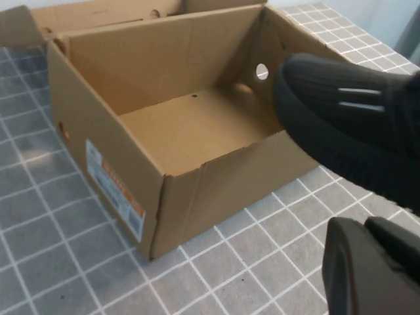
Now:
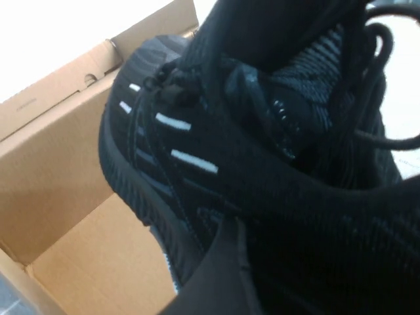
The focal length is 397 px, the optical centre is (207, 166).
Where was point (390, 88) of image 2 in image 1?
hidden
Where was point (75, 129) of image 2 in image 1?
[154, 38]
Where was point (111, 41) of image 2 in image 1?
out of view
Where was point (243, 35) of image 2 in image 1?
out of view
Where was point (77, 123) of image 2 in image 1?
[157, 34]
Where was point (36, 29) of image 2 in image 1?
out of view
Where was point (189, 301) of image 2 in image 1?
on the gripper
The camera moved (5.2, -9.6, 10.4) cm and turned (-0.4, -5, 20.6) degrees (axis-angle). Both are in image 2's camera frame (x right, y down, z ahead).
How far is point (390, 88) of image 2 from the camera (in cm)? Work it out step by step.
Same point in image 1: hidden, so can't triangulate
Estimated depth ≈ 55.3 cm
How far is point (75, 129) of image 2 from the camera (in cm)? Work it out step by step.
Same point in image 1: (154, 38)
Lens distortion: small
With the camera's turn undone = (154, 38) rotated by (0.4, 5, -20.6) degrees = (147, 57)
Shift in x = 147 − 75 = 72 px
Pixels from centre = 147 − 207 = -60 px
Depth = (focal length × move right − pixels from centre × move ahead) ÷ shift = (397 × 5.2 − (-60) × 10.4) ÷ 72 = (2064.4 − (-624)) ÷ 72 = 2688.4 ÷ 72 = 37.3 cm
